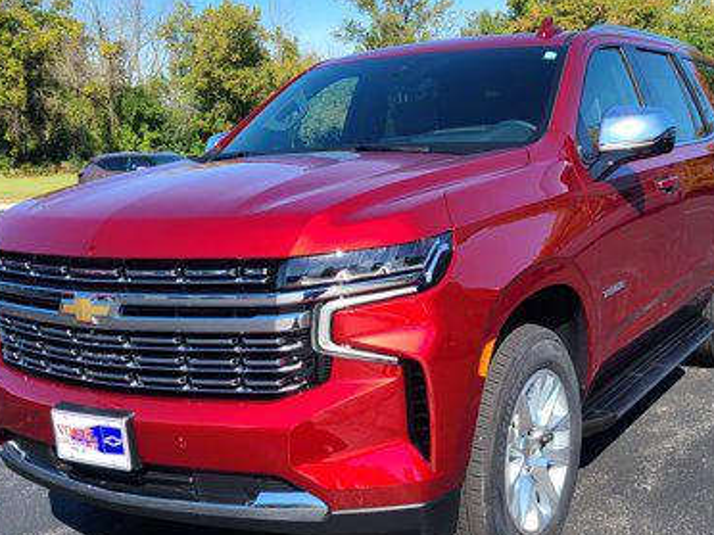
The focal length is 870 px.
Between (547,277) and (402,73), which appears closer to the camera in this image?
(547,277)

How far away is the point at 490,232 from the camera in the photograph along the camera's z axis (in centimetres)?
283

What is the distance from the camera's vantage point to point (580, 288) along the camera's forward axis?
3.33m

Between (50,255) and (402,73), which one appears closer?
(50,255)

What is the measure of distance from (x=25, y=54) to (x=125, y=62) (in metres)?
6.69

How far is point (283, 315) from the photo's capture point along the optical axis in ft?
8.24

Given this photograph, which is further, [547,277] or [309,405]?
[547,277]

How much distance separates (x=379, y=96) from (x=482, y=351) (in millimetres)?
1836

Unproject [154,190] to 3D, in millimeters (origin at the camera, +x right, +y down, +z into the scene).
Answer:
(-703, -266, 3084)

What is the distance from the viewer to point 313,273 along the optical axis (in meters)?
2.51

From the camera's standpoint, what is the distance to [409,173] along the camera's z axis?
9.78 ft

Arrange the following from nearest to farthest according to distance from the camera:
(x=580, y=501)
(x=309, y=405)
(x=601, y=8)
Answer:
1. (x=309, y=405)
2. (x=580, y=501)
3. (x=601, y=8)

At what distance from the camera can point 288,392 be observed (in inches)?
101

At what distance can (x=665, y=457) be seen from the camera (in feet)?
13.8

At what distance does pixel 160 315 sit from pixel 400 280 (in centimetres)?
75

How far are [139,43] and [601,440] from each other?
186 ft

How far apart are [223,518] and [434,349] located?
2.73ft

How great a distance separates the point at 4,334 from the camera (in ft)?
10.8

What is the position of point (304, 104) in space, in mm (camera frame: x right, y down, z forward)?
(-263, -821, 4439)

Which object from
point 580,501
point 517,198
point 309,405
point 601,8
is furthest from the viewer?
point 601,8

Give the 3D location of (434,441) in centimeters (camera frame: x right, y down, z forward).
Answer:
(23, 53, 259)

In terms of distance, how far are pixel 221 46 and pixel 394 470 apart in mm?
46404

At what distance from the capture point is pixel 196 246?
261 centimetres
